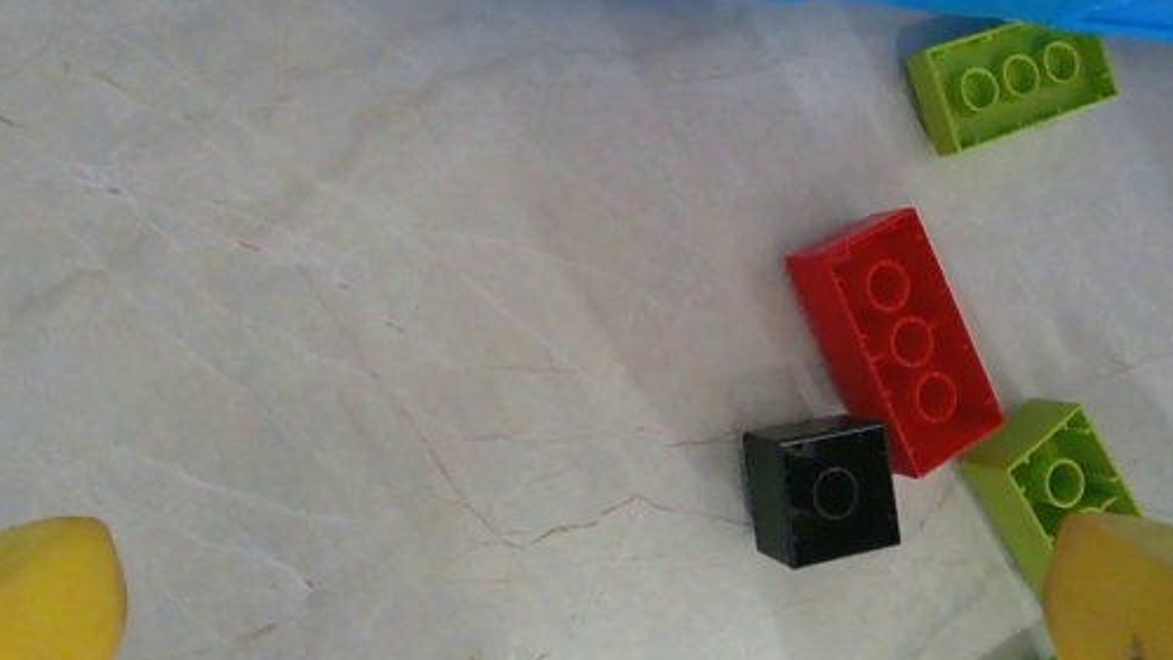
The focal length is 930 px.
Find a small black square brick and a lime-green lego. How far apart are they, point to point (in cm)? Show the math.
Small black square brick: at (819, 485), depth ≈ 23.0 cm
Lime-green lego: at (1002, 81), depth ≈ 26.9 cm
Offset across the image ≈ 12.5 cm
Depth offset = 26.9 - 23.0 = 3.9 cm
Straight-line distance = √(offset across the image² + depth offset²) = √(12.5² + 3.9²) = 13.1 cm
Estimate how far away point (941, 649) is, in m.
0.259
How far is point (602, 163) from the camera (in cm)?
24.4
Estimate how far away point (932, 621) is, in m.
0.259
